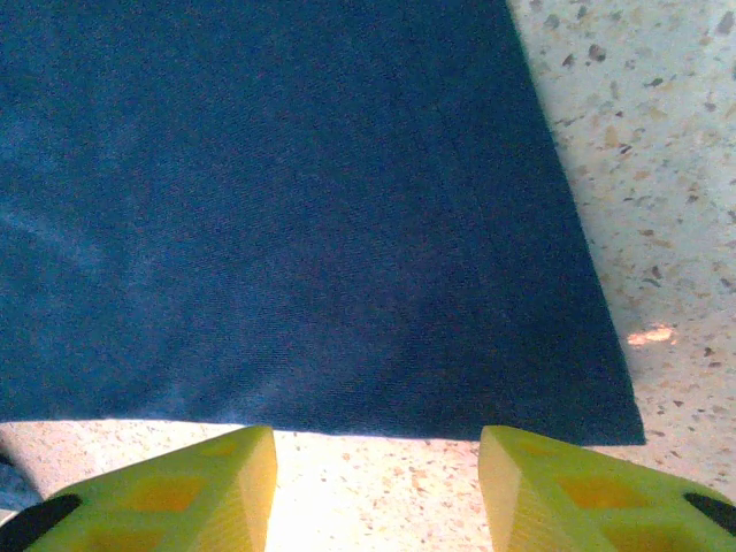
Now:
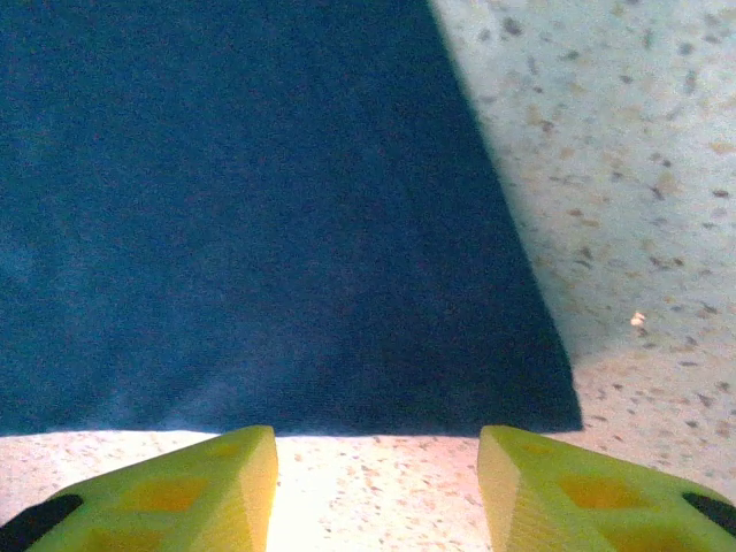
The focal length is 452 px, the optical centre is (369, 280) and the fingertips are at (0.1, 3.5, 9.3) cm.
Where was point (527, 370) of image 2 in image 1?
[587, 380]
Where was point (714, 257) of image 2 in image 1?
out of view
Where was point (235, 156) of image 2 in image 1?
[310, 168]
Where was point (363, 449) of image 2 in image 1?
[413, 450]
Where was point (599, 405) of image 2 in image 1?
[658, 420]
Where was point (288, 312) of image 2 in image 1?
[351, 315]
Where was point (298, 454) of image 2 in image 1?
[346, 453]
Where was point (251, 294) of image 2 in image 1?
[315, 297]
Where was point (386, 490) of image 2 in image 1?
[432, 492]
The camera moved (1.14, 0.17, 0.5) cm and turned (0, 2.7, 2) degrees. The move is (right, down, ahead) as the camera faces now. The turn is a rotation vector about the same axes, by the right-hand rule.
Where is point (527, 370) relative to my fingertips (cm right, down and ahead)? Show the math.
Match in image 1: (587, 380)
Lens distortion: small
With the camera's turn undone = (587, 380) rotated by (0, -2.7, -2) degrees = (565, 371)
Disparity in x = 565 - 527 = 38 px
Pixels from centre = 565 - 369 = 196 px
Depth = (focal length * move right - pixels from centre * move ahead) / disparity = (452 * 1.14 - 196 * 0.5) / 38 = (515.28 - 98) / 38 = 417.28 / 38 = 11.0 cm
Right of the camera = (x - centre x) * depth / focal length = (527 - 369) * 11.0 / 452 = 3.8 cm
Down from the camera = (y - centre y) * depth / focal length = (370 - 280) * 11.0 / 452 = 2.2 cm
From the fingertips = (right, down, depth) - fingertips = (3.8, 2.2, 11.0) - (0.1, 3.5, 9.3) = (3.7, -1.3, 1.7) cm
Would the fingertips close on that exact spot? no
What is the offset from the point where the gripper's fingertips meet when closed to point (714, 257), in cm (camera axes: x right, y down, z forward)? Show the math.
Match in image 1: out of view, so can't triangulate
Depth by eye ≈ 8.5 cm
Right of the camera = (x - centre x) * depth / focal length = (714 - 369) * 8.5 / 452 = 6.5 cm
Down from the camera = (y - centre y) * depth / focal length = (257 - 280) * 8.5 / 452 = -0.4 cm
From the fingertips = (right, down, depth) - fingertips = (6.5, -0.4, 8.5) - (0.1, 3.5, 9.3) = (6.4, -3.9, -0.8) cm
Would the fingertips close on that exact spot? no
